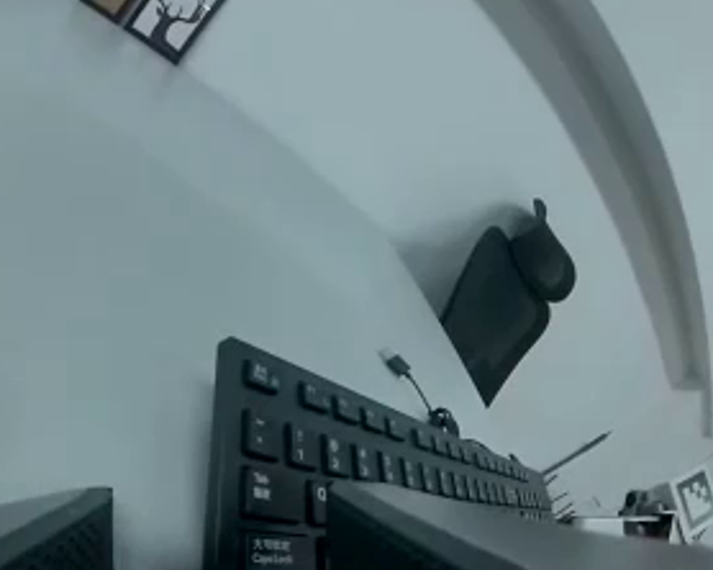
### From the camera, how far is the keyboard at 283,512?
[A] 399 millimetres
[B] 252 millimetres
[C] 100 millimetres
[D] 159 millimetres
[C] 100 millimetres

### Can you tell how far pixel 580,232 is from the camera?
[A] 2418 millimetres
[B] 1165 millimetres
[B] 1165 millimetres

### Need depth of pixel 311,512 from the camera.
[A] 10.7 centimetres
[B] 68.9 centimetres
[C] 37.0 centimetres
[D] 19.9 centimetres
[A] 10.7 centimetres

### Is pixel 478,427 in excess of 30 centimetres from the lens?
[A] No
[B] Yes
[B] Yes

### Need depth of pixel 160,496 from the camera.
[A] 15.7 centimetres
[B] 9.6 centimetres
[B] 9.6 centimetres

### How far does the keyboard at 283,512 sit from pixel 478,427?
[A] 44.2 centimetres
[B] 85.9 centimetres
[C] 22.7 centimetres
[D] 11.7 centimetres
[A] 44.2 centimetres

